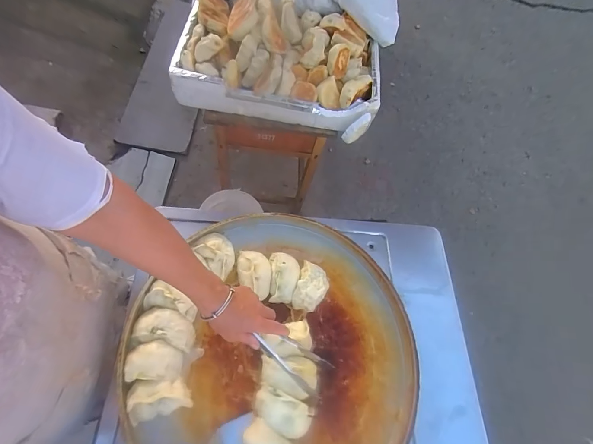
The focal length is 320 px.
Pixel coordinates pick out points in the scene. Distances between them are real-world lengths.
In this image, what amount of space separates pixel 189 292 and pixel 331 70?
2.553 ft

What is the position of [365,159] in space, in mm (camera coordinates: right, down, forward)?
(386, -358, 1827)

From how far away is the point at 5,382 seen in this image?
0.30m

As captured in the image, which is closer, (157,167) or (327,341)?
(327,341)

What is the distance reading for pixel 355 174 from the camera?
1.80m

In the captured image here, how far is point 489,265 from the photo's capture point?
168.7 cm

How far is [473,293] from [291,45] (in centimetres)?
141.2

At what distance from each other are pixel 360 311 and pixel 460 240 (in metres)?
1.24

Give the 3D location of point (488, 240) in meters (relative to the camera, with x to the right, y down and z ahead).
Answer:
(1.002, 0.089, 1.747)

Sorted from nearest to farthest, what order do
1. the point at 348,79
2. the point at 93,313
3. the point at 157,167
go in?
the point at 93,313, the point at 348,79, the point at 157,167

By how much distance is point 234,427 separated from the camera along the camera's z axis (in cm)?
59.1

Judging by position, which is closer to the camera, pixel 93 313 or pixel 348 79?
pixel 93 313

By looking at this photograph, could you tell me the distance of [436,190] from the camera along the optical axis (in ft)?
5.93

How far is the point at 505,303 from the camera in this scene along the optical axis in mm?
1605

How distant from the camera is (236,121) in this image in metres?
0.98

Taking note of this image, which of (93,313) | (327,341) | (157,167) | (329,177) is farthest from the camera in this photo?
(329,177)

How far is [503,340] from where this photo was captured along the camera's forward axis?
1.54m

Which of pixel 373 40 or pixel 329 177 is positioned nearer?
pixel 373 40

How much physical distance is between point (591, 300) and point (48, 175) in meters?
2.13

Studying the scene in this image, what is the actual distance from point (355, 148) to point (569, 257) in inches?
47.24

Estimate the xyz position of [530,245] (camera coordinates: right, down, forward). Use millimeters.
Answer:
(1197, 114, 1725)

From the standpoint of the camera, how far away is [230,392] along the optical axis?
0.62 metres

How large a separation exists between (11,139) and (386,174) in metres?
1.76
